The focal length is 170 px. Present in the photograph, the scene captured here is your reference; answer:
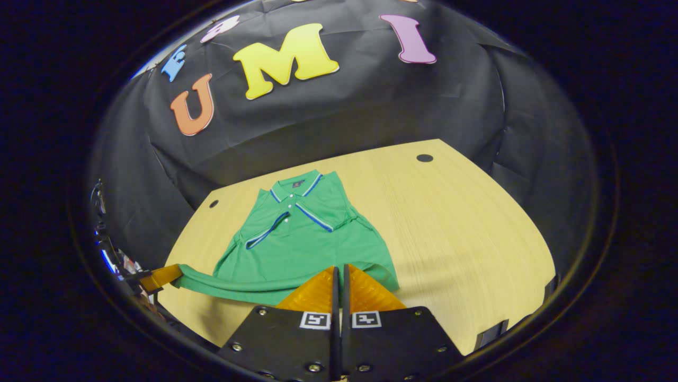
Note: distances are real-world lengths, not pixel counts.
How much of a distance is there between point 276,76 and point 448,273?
2.457 feet

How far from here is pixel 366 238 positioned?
30.5 cm

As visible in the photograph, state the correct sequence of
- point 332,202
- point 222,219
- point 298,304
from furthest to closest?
point 222,219, point 332,202, point 298,304

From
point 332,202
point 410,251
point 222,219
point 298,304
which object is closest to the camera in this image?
point 298,304

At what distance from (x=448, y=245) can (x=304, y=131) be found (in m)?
0.566

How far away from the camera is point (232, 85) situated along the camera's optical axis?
41.7cm

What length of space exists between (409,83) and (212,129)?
78.8 cm

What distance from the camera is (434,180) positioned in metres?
0.386

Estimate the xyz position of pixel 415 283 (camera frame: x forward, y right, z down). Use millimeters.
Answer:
(210, 115, 153)

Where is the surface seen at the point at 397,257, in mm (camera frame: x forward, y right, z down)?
(258, 97, 118)

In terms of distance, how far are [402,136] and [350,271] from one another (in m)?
0.589

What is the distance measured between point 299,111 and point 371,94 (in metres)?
0.248

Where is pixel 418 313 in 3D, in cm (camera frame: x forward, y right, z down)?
(6.0, 4.0, 6.9)

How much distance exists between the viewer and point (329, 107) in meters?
0.496

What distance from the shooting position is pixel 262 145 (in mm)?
578

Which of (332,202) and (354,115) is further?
(354,115)

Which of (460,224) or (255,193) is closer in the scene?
(460,224)

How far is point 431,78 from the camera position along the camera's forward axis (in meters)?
0.398

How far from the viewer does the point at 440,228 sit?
0.275 m

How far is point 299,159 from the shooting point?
2.056 feet

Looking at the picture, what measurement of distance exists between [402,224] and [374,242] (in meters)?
0.069

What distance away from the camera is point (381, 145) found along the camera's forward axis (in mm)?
594

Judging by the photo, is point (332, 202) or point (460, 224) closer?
point (460, 224)
